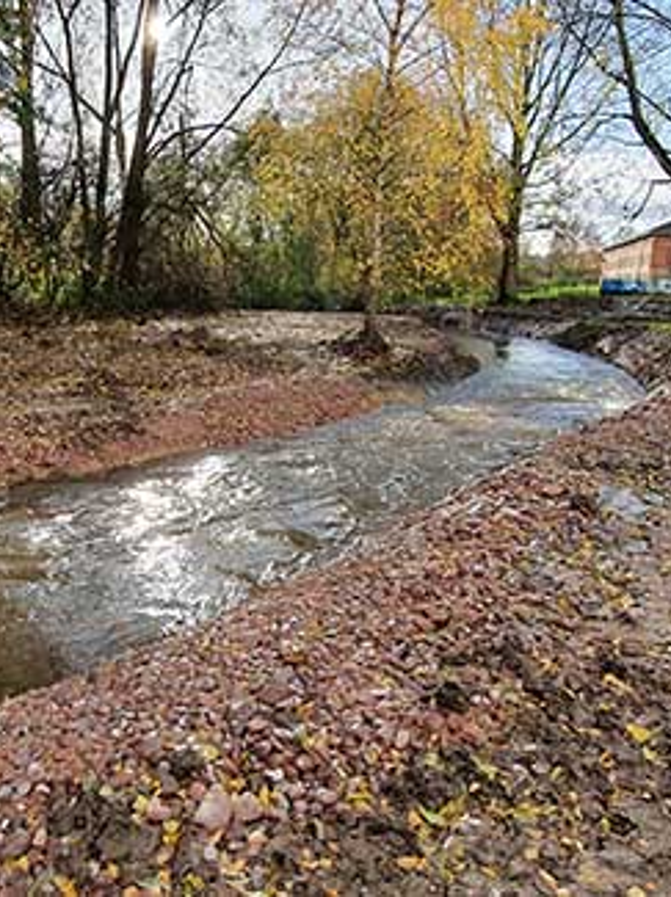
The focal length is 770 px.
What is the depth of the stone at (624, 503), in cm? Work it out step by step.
Opposite edges: (598, 492), (648, 510)
True size: about 37.0 cm
Apparent size = sqrt((648 - 598)^2 + (510 - 492)^2) = 53 px
Distance from the camera = focal length * true size / apparent size = 770 * 37.0 / 53 = 537.5 cm
